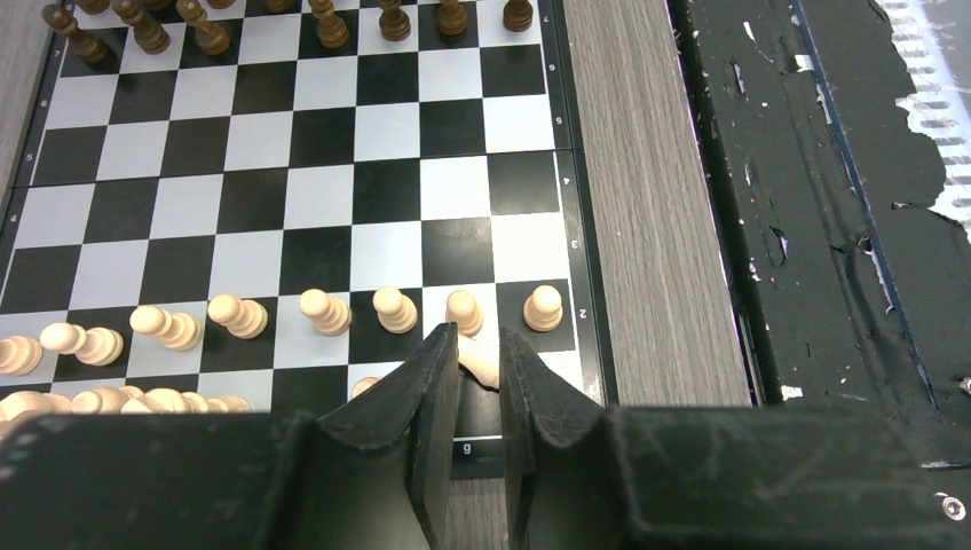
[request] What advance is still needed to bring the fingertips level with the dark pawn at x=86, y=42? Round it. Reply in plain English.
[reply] Something like 0.17 m.
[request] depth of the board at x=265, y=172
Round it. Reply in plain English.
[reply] It's 0.24 m away.
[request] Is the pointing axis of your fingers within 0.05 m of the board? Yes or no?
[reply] No
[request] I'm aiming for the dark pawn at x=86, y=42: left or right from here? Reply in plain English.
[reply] Left, that's it.
